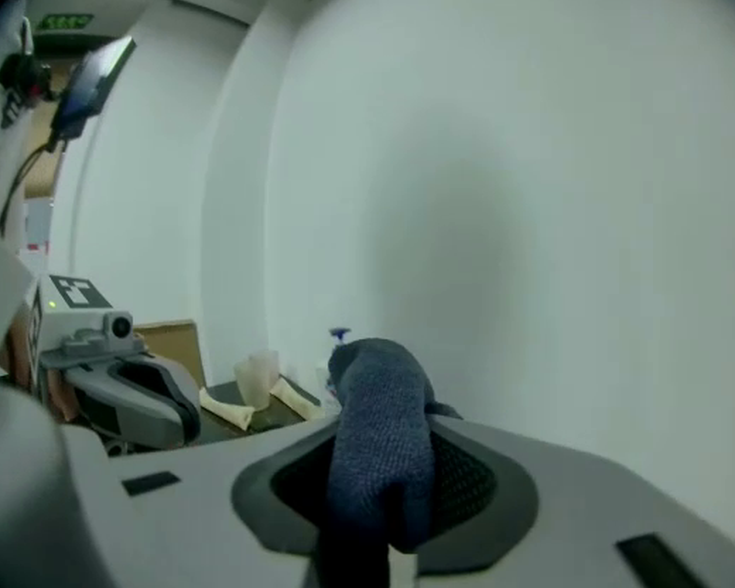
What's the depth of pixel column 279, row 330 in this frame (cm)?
63.5
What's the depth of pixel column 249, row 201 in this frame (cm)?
64.2
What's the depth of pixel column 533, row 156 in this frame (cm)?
18.6
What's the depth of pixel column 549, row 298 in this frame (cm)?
18.5
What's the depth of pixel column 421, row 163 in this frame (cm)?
29.1
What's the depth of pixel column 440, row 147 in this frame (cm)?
26.8
